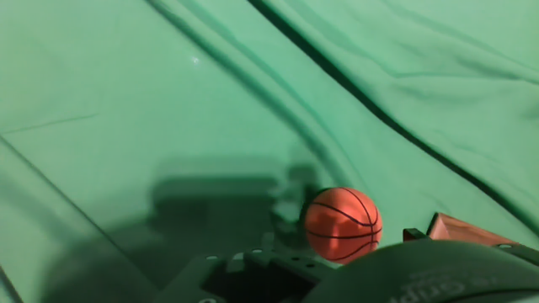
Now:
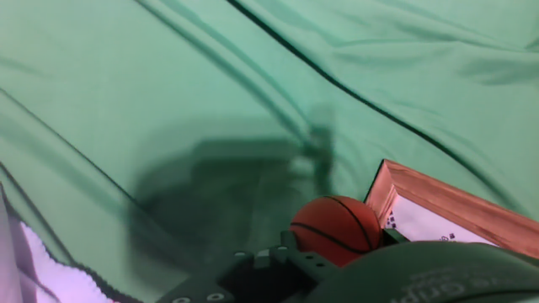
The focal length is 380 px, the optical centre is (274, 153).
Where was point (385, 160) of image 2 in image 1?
[439, 214]
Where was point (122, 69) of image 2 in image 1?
[135, 91]
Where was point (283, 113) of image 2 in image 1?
[325, 153]
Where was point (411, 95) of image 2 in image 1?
[472, 139]
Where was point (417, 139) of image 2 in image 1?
[475, 190]
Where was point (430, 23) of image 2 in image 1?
[494, 58]
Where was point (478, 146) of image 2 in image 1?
out of view
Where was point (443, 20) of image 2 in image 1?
[507, 56]
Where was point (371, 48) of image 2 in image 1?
[432, 82]
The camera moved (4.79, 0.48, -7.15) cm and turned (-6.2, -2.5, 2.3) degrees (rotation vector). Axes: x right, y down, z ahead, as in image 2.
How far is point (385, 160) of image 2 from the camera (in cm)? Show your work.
Same point in image 1: (439, 214)
Lens distortion: small
Without the rotation = (439, 214) rotated by (6.2, 2.5, -2.3) degrees = (459, 166)
Parallax in x = 459 − 385 = 74 px
Pixels from centre = 459 − 274 = 185 px
Depth = (focal length × move right − pixels from centre × move ahead) / parallax = (380 × 4.79 − 185 × (-7.15)) / 74 = (1820.2 − (-1322.75)) / 74 = 3142.95 / 74 = 42.5 cm
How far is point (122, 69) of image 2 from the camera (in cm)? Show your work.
Same point in image 1: (135, 91)
Lens distortion: small
Without the rotation = (135, 91) rotated by (6.2, 2.5, -2.3) degrees = (147, 55)
Parallax in x = 147 − 122 = 25 px
Pixels from centre = 147 − 274 = -127 px
Depth = (focal length × move right − pixels from centre × move ahead) / parallax = (380 × 4.79 − (-127) × (-7.15)) / 25 = (1820.2 − 908.05) / 25 = 912.15 / 25 = 36.5 cm
